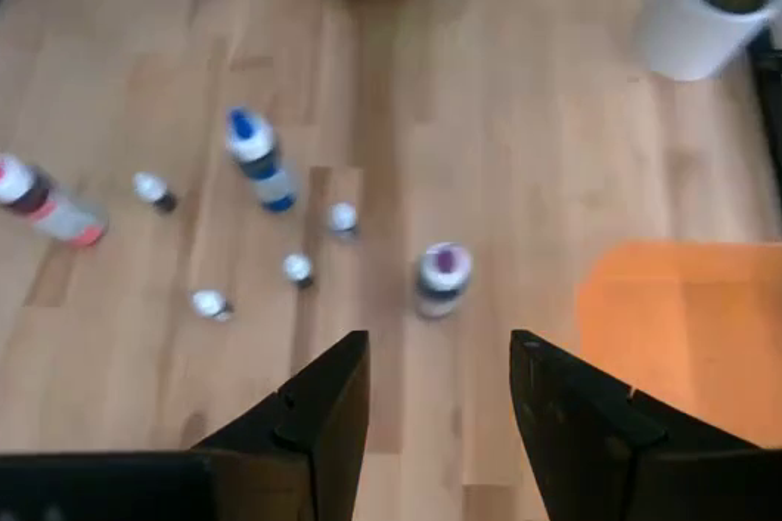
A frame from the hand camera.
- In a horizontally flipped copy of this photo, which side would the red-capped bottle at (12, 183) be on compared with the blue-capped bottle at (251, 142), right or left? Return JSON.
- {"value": "right"}
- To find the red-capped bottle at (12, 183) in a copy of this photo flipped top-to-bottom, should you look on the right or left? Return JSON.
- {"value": "left"}
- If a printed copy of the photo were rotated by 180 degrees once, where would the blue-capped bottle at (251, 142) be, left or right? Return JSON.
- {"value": "right"}
